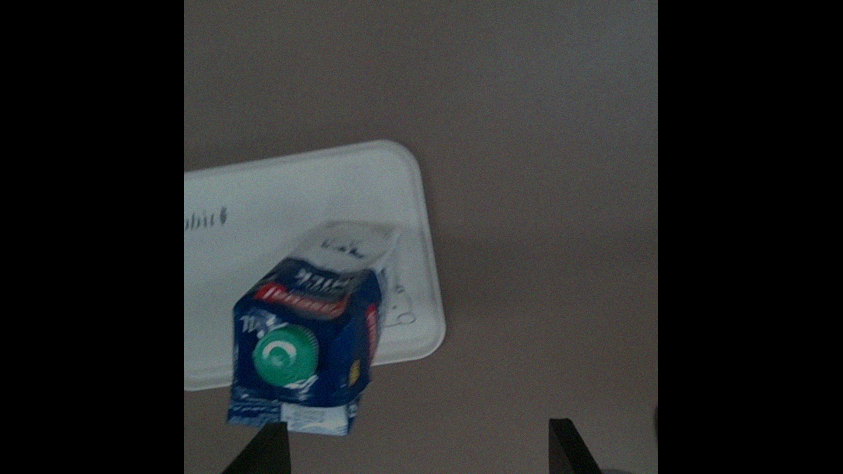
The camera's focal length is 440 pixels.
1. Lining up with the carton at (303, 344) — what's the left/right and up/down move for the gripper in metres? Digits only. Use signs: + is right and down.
[-0.067, -0.009]
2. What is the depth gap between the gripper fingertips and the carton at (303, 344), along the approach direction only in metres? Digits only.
0.076
